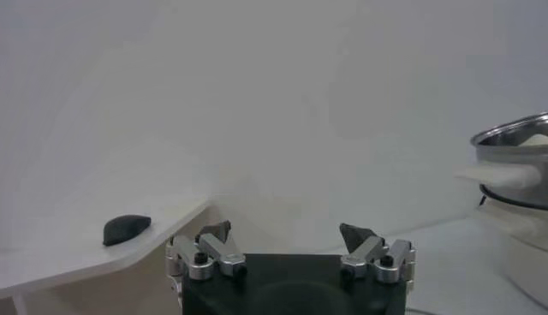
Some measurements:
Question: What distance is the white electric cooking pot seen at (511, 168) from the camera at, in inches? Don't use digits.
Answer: thirteen inches

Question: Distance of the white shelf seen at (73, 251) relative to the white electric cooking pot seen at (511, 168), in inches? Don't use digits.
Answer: twenty-eight inches

